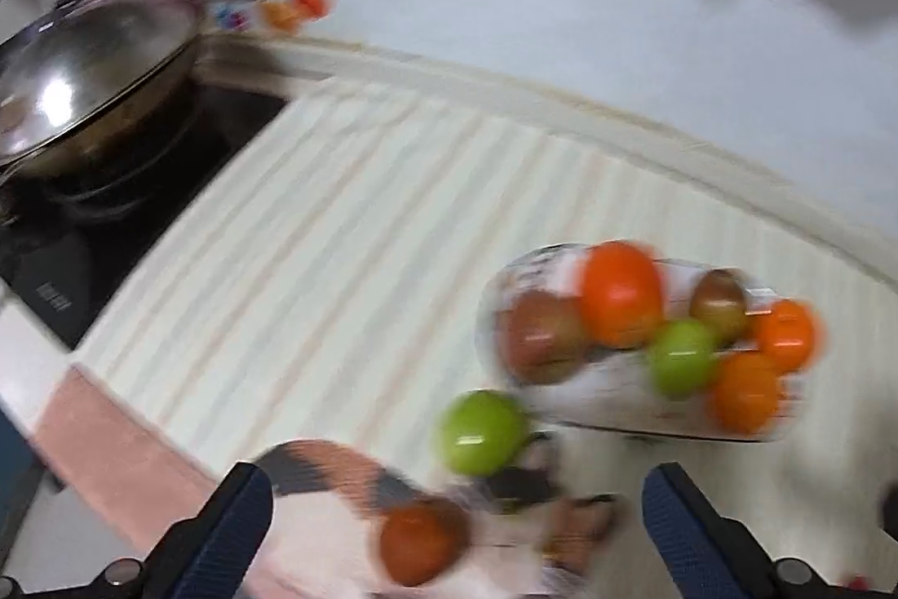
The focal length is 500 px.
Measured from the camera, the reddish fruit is 273 millimeters away.
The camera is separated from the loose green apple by 309 millimeters.
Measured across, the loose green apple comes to 55 millimeters.
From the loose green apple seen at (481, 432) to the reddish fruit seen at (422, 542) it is 79 millimeters.
